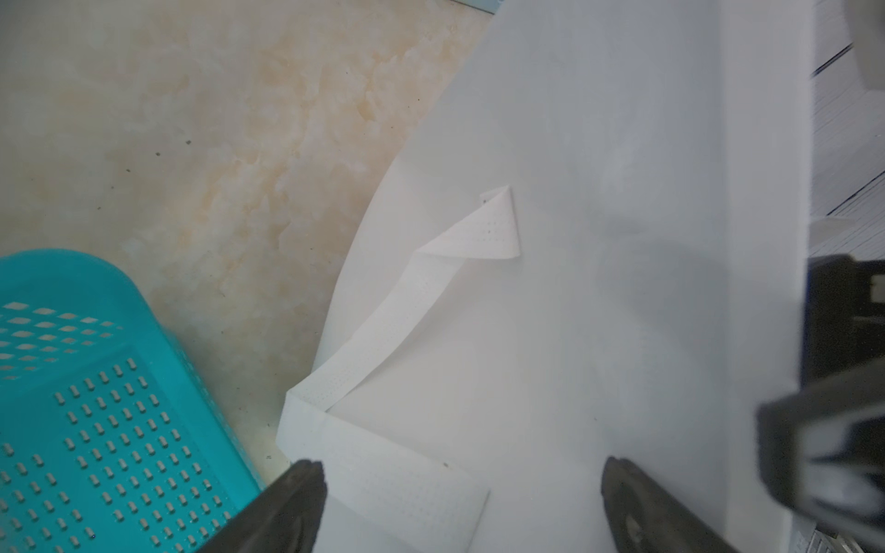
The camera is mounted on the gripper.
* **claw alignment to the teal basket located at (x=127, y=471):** left: 9.6 inches and down: 5.1 inches
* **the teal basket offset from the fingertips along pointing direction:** 3.4 inches
